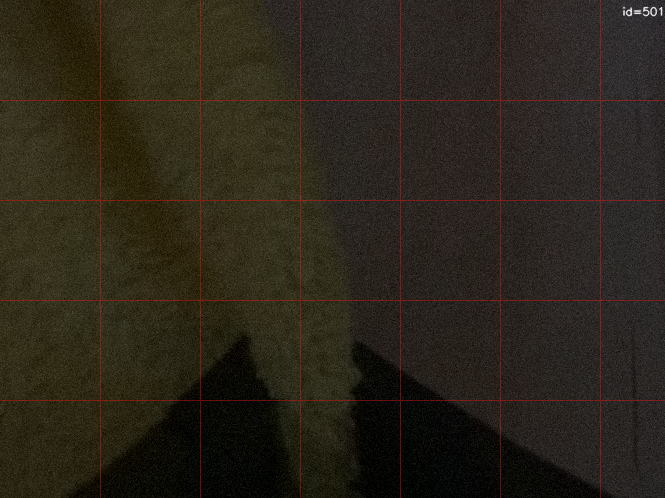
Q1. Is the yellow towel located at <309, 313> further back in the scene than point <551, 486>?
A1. Yes.

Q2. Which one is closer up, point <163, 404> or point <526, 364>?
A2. Point <163, 404>.

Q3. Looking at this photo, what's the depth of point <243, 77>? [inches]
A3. Roughly 4.0 inches from the viewpoint.

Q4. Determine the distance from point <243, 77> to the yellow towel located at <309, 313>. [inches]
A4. About 1.5 inches, straight-line.

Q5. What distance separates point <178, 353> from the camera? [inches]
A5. Around 4.1 inches.

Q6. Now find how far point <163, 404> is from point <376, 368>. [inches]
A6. Around 1.3 inches.

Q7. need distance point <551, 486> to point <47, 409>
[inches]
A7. They're about 2.9 inches apart.

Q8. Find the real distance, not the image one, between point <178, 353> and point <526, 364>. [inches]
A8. Roughly 3.5 inches.

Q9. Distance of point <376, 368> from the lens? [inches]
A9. Maybe 3.6 inches.

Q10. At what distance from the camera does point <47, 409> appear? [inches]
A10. Around 3.9 inches.

